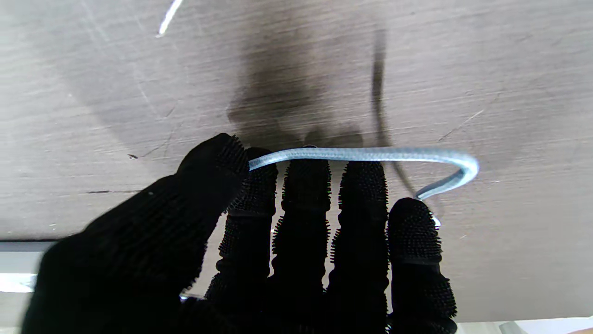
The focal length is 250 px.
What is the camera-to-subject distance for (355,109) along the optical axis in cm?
10.2

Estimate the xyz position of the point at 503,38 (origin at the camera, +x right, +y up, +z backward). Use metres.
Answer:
(0.068, 0.044, -0.080)

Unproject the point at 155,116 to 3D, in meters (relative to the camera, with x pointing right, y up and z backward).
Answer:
(-0.057, 0.026, -0.106)

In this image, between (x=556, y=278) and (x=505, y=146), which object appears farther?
(x=556, y=278)

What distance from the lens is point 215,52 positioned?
0.085 m

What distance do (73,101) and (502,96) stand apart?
169 mm

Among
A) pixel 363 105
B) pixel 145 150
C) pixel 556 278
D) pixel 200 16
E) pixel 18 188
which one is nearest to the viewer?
pixel 200 16

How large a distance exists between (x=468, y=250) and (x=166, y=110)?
243 mm

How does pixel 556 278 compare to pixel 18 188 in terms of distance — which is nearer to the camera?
pixel 18 188

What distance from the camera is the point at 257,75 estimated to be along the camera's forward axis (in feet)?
0.299

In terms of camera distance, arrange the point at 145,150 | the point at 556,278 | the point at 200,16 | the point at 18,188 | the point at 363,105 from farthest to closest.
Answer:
the point at 556,278
the point at 18,188
the point at 145,150
the point at 363,105
the point at 200,16

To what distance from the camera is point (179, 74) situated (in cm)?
9.1

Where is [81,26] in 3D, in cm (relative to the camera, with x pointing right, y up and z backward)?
(-6.5, 4.7, -7.8)

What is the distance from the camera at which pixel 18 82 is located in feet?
0.307

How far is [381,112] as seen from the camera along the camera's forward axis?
10.3cm

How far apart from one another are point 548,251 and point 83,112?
1.100 feet

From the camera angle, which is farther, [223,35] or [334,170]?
[334,170]

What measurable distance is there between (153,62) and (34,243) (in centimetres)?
21.5

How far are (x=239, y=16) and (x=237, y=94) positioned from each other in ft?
0.091

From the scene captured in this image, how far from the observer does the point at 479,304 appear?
0.360 meters

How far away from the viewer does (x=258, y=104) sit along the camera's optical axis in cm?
10.1

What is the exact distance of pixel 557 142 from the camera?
11.4cm
